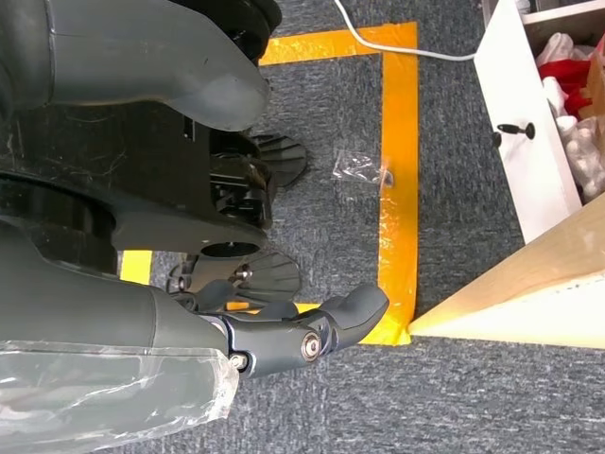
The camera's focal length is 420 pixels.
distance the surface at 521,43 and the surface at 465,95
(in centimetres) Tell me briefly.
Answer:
Roughly 17.2 cm in a straight line.
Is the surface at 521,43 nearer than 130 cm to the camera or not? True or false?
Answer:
true
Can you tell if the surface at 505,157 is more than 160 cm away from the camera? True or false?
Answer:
false
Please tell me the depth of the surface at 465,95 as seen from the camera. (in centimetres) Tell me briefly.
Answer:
77.6 cm from the camera.
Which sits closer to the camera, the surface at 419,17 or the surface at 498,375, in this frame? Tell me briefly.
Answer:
It's the surface at 498,375.
